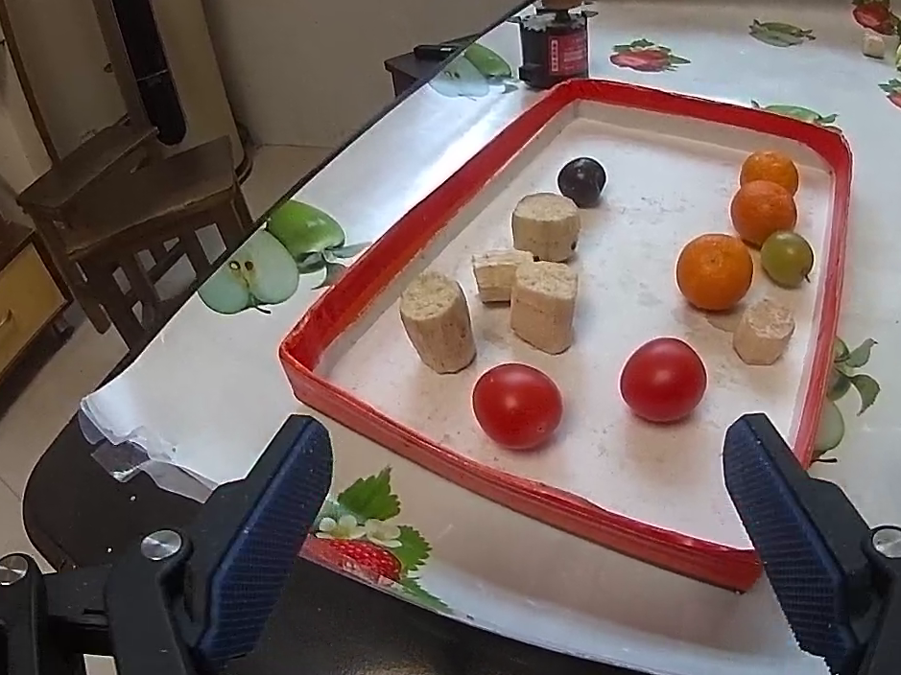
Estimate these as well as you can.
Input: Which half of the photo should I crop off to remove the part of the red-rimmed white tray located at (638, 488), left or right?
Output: Right
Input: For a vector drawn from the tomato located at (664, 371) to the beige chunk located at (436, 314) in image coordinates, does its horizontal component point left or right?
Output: Left
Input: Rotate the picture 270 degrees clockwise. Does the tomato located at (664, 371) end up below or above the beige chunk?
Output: Above
